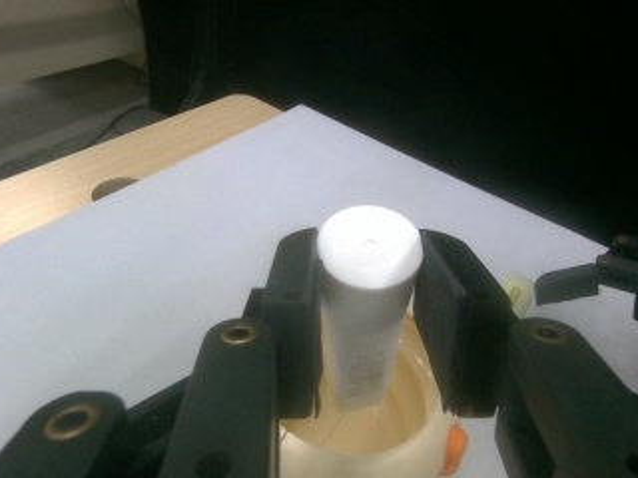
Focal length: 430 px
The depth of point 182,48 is 127.9 centimeters.
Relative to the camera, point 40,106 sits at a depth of 159.2 centimeters.
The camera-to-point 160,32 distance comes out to 126.2 centimeters.
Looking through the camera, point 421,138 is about 81.3 centimeters away.
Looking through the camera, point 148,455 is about 6.2 centimeters away.
